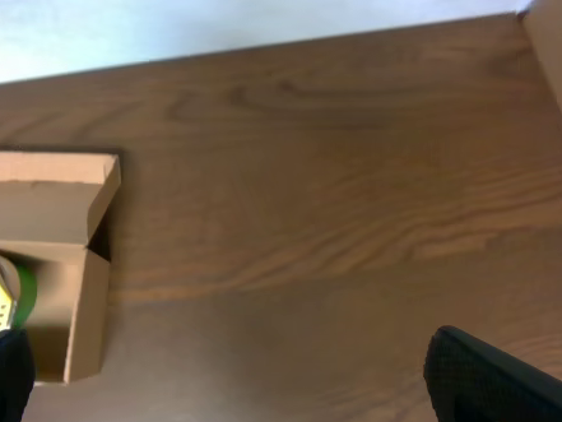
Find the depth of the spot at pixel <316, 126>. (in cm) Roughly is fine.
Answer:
60 cm
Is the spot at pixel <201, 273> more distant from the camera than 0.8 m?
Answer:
no
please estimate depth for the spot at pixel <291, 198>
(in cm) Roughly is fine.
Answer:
56 cm
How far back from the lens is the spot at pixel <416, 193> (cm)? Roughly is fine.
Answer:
58 cm
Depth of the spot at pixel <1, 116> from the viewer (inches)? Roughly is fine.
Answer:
21 in
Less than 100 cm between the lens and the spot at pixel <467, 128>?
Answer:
yes
